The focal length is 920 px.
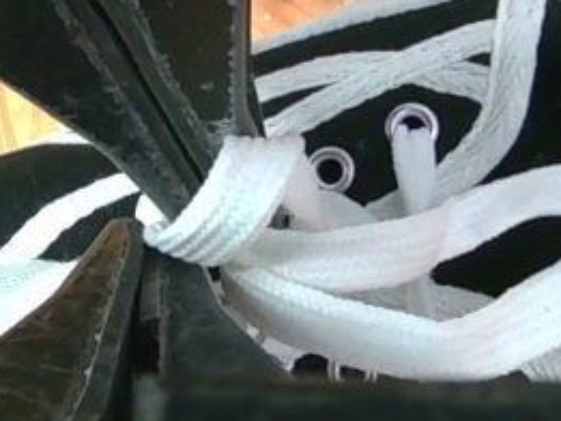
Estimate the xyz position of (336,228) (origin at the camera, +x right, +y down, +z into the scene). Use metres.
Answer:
(0.008, 0.002, 0.143)

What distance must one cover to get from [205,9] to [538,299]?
65 mm

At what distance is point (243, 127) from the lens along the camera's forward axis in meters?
0.122

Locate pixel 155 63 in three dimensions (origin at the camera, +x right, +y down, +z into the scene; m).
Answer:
(-0.014, -0.017, 0.102)

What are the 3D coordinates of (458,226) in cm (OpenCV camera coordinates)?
(2.5, 0.2, 13.4)

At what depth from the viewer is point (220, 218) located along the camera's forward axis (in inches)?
4.83

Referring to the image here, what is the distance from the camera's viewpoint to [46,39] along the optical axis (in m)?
0.095

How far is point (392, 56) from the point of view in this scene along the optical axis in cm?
16.3

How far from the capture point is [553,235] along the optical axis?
0.487 feet

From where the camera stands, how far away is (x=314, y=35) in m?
0.177

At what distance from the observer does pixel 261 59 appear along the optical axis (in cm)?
18.1

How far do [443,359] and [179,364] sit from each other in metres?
0.050

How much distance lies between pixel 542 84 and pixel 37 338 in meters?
0.095

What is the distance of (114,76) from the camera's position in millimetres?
103

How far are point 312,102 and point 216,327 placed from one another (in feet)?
0.244

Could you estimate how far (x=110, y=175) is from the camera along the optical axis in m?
0.167
